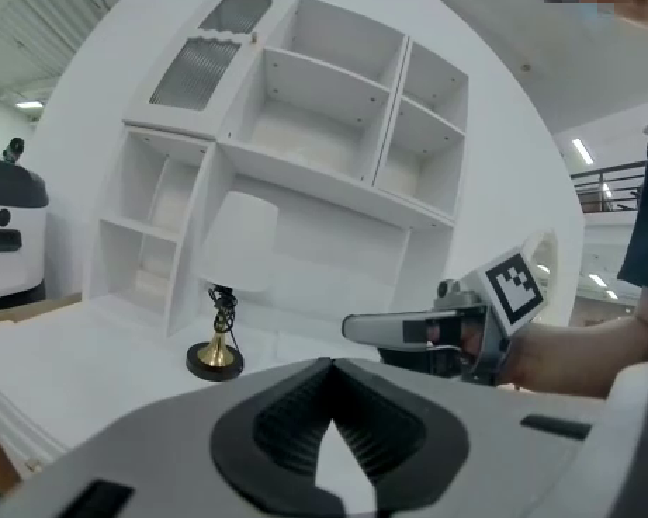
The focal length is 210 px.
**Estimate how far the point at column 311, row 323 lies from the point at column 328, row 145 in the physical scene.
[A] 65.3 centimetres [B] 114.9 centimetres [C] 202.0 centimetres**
A

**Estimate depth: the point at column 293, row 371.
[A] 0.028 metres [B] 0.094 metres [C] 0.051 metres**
B

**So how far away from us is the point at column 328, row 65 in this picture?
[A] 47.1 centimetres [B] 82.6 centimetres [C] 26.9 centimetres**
A

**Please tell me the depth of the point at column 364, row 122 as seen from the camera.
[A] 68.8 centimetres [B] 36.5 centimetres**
A

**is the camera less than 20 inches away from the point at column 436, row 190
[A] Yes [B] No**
B

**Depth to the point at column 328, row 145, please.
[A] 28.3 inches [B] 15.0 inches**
A

